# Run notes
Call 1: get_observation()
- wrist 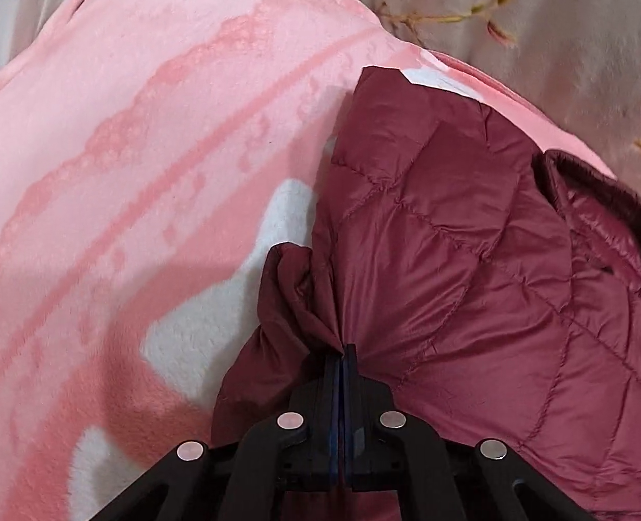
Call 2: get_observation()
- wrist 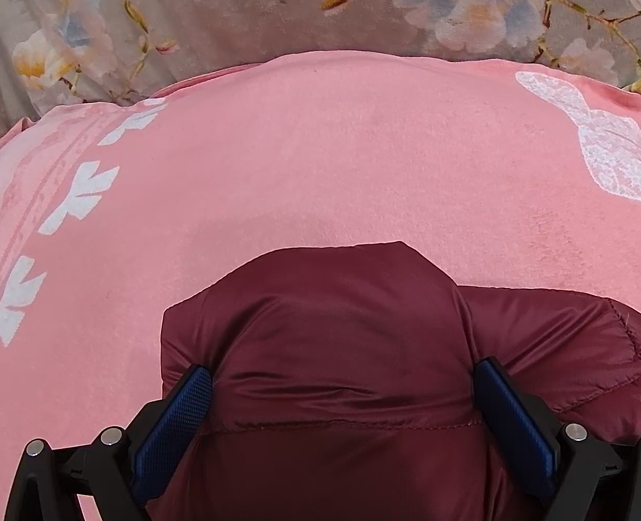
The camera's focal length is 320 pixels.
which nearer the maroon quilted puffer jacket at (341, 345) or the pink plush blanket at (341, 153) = maroon quilted puffer jacket
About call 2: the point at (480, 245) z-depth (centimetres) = 17
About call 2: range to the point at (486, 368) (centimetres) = 9
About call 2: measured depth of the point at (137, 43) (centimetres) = 34
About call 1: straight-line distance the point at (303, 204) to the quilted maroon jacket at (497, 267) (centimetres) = 10
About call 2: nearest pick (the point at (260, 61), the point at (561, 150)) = point at (561, 150)
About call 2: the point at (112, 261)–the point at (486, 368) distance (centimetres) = 25
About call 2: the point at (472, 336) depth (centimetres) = 11
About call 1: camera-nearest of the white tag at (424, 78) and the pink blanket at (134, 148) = pink blanket
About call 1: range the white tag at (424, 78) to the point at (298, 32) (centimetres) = 14
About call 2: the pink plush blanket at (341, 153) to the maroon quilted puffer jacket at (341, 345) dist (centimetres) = 18
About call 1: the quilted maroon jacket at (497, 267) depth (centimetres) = 14
